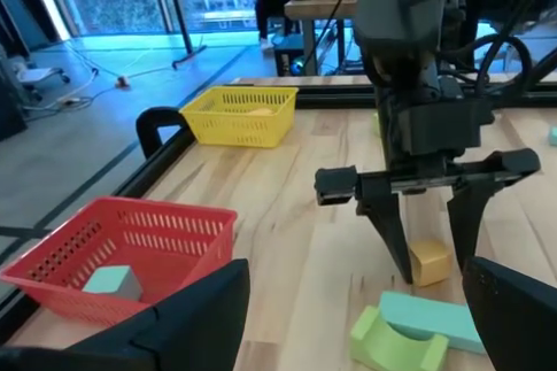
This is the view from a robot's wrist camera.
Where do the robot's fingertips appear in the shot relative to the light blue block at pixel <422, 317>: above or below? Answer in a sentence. The robot's fingertips appear above the light blue block at pixel <422, 317> in the shot.
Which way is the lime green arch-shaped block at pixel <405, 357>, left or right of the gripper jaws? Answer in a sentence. Relative to the gripper, the lime green arch-shaped block at pixel <405, 357> is on the right.
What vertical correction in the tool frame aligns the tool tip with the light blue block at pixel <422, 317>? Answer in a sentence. The up/down offset of the light blue block at pixel <422, 317> from the tool axis, in the gripper's frame, is 11.4 cm down.
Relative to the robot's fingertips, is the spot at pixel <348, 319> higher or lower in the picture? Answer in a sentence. In the picture, the spot at pixel <348, 319> appears lower than the robot's fingertips.
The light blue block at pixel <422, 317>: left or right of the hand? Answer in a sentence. Horizontally, the light blue block at pixel <422, 317> is offset from the gripper to the right.
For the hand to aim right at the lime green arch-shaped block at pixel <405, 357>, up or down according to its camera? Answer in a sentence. Seen from the hand camera, aiming at the lime green arch-shaped block at pixel <405, 357> calls for a shift down.
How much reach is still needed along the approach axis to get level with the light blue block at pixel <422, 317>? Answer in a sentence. Depth-wise, along the approach, the light blue block at pixel <422, 317> lies in front of the fingers by 13.7 cm.
